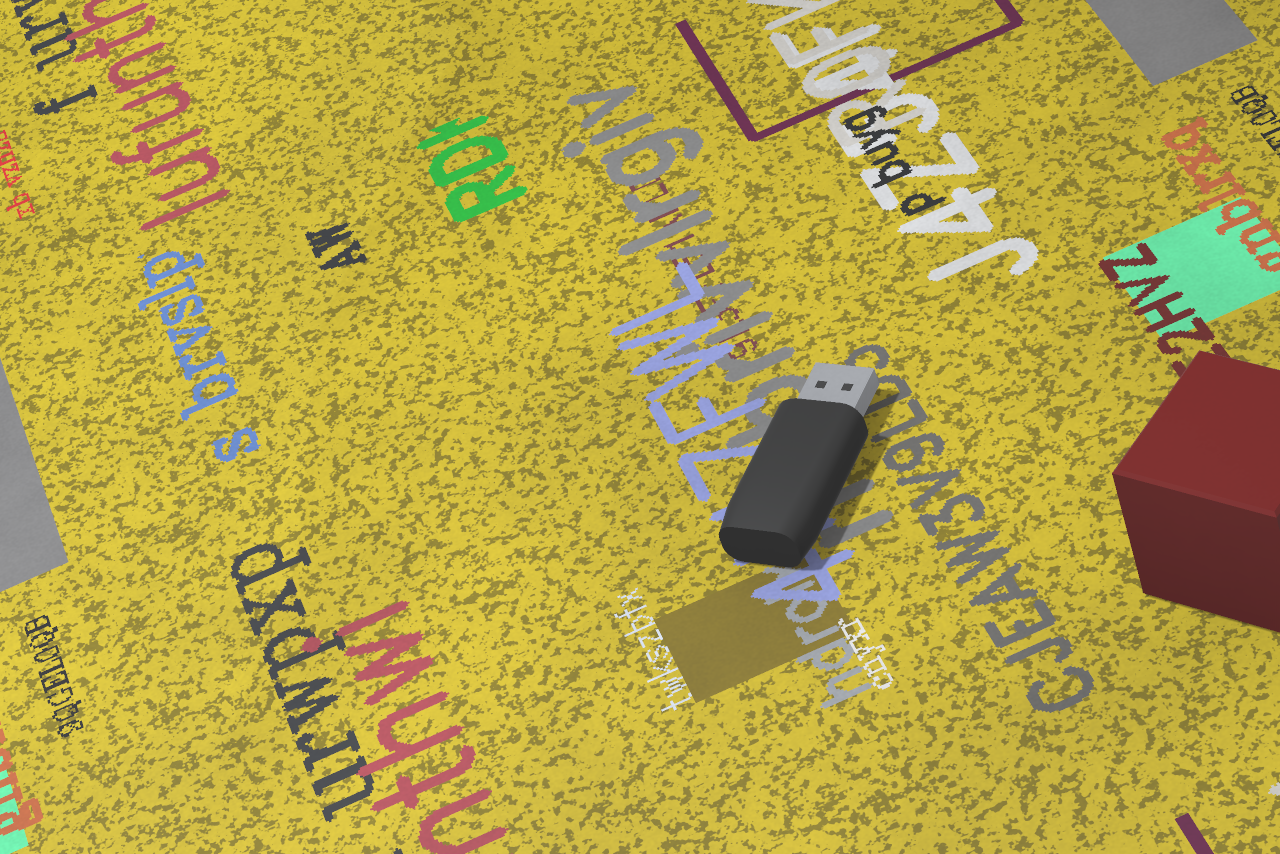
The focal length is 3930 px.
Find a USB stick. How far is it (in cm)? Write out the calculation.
Location: (799, 468)
Endpoints: (760, 441), (844, 483)
Span in pixels = sqrt((844 - 760)**2 + (483 - 441)**2) = 94 px
Actual span ~ 1.7 cm
Depth = focal length * actual span / span in pixels = 3930 * 1.7 / 94 = 71.1 cm
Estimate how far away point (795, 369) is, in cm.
73.7
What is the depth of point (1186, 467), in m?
0.648
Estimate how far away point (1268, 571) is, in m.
0.647
